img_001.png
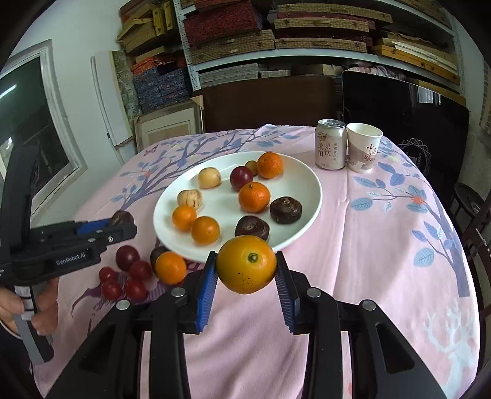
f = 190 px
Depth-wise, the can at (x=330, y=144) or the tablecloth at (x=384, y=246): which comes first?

The tablecloth

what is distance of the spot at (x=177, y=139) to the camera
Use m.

0.614 m

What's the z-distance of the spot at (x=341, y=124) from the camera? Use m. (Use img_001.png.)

0.296 m

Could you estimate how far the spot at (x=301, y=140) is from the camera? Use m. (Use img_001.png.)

0.448 m

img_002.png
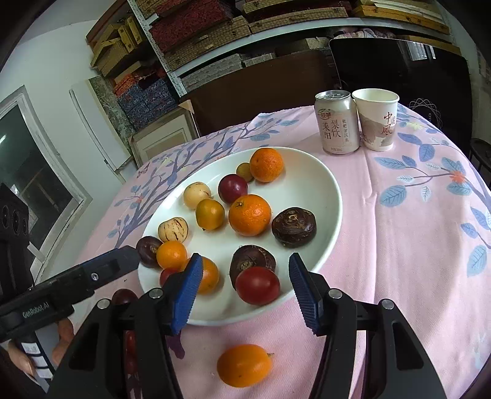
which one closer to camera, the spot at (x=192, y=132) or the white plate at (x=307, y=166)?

The white plate at (x=307, y=166)

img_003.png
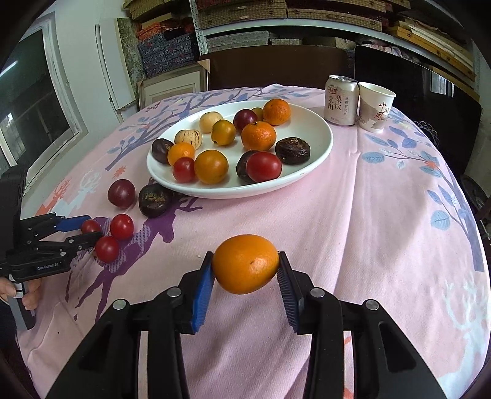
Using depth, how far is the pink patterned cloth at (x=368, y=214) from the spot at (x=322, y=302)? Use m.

0.135 m

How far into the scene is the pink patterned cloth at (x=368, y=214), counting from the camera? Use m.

0.162 m

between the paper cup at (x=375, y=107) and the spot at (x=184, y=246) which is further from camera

The paper cup at (x=375, y=107)

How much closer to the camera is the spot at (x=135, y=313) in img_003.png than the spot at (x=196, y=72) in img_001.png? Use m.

0.910 m

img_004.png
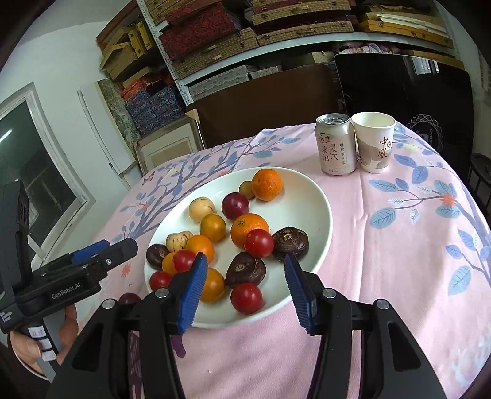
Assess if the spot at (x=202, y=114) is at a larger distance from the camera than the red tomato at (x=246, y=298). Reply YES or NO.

YES

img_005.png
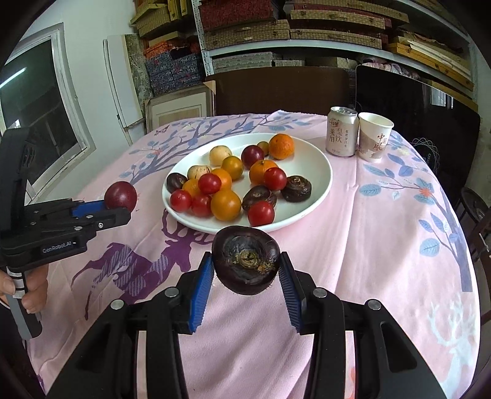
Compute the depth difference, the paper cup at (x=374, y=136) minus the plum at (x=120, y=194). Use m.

0.093 m

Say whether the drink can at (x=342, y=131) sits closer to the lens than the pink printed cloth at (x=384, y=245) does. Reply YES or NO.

NO

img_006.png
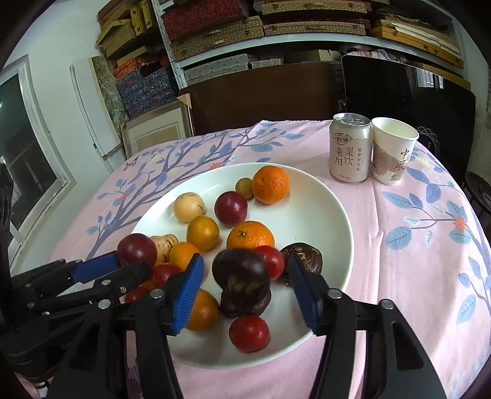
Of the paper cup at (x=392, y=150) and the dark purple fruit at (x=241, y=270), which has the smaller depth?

The dark purple fruit

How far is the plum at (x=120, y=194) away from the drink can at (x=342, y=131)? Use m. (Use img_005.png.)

0.353 m

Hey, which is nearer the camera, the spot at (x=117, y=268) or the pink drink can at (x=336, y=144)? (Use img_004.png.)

The pink drink can at (x=336, y=144)

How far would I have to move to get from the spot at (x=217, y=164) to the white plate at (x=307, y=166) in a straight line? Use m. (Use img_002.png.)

0.150 m

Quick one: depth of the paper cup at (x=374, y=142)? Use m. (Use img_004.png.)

0.209 m

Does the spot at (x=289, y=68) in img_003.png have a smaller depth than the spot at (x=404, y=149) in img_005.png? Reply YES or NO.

NO

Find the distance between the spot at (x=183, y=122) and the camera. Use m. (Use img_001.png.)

1.126 m

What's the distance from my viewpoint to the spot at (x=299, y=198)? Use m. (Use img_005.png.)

0.236 m

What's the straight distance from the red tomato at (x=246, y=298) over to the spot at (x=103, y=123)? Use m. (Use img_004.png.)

1.581 m

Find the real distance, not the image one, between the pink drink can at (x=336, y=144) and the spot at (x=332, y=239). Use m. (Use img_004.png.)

0.137 m

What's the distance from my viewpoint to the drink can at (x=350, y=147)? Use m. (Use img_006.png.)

0.206 m

